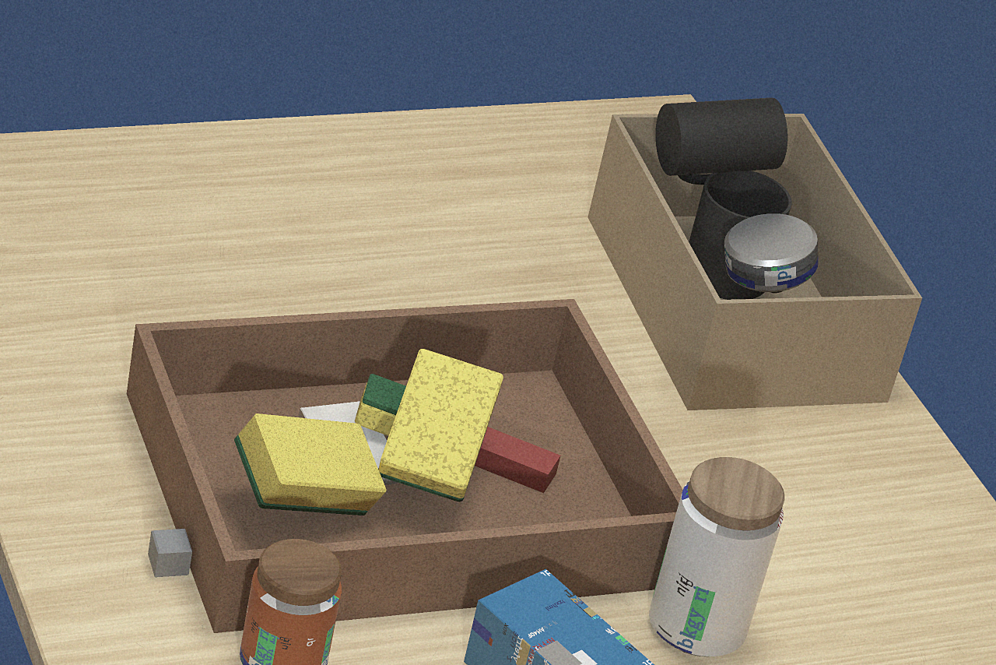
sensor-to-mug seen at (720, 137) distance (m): 2.67
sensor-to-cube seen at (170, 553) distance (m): 2.27
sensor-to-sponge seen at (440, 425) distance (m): 2.38
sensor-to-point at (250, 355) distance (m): 2.47
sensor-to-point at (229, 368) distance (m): 2.47
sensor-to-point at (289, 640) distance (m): 2.17
